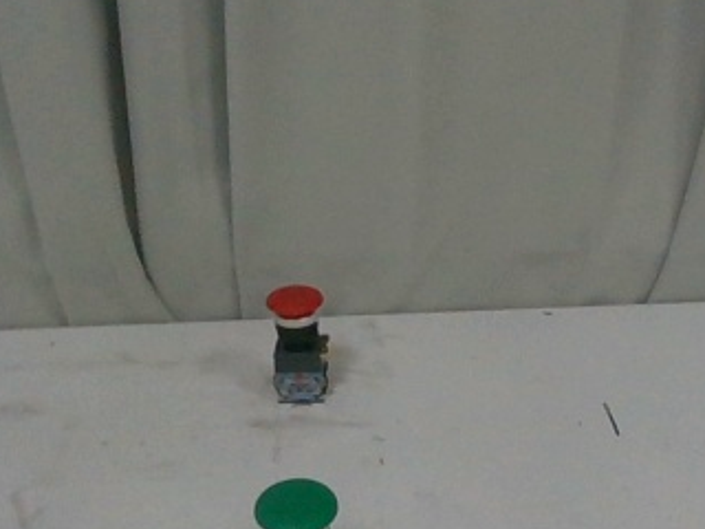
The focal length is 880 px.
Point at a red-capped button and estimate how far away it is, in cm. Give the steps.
Position in the image: (291, 303)
Edge pixels: (267, 301), (322, 301)
Size in pixels = 322 − 267 = 55 px
Real size ≈ 3.7 cm
Distance = focal length × real size ÷ size in pixels = 880 × 3.7 ÷ 55 = 59.2 cm
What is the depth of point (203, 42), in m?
0.576
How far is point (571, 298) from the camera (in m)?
0.714
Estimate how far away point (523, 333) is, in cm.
68.3
